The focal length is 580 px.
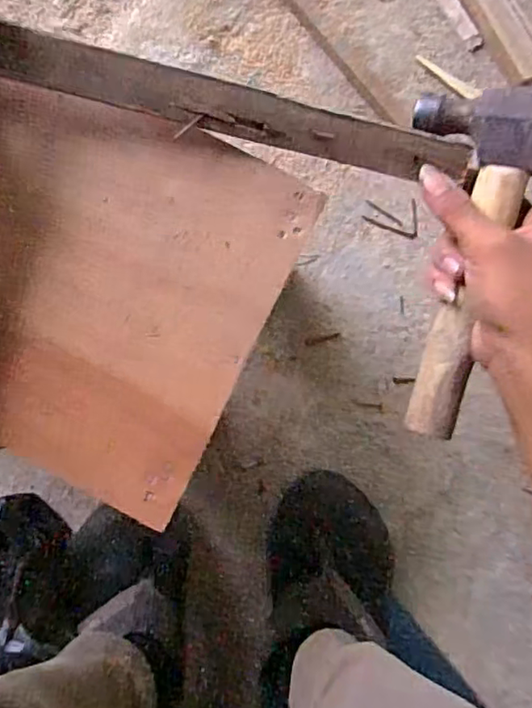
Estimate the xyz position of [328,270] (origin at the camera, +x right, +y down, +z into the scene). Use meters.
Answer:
(0.060, -0.085, 0.578)

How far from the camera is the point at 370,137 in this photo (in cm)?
34.5

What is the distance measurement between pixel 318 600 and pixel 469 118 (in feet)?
1.36

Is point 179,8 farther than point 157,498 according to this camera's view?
Yes

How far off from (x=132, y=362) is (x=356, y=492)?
297 millimetres

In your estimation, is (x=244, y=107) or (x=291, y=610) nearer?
(x=244, y=107)

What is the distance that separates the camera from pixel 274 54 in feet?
1.85

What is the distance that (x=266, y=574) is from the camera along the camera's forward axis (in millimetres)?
555

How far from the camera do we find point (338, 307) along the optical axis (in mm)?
580

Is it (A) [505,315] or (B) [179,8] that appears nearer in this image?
(A) [505,315]

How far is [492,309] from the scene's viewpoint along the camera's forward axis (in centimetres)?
32.8

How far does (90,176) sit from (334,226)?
30.0 cm

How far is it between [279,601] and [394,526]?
0.422ft

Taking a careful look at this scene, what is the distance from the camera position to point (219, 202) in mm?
342

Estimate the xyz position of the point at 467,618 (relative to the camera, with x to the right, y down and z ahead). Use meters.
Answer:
(0.178, 0.232, 0.583)

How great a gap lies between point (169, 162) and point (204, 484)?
324 millimetres

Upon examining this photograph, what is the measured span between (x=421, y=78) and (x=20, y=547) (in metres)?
0.58

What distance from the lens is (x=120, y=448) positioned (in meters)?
0.35

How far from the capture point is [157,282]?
13.54 inches

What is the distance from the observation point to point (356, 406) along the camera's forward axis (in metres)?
0.59

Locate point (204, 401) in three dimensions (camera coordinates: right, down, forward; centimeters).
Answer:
(-3.7, 2.6, 34.5)
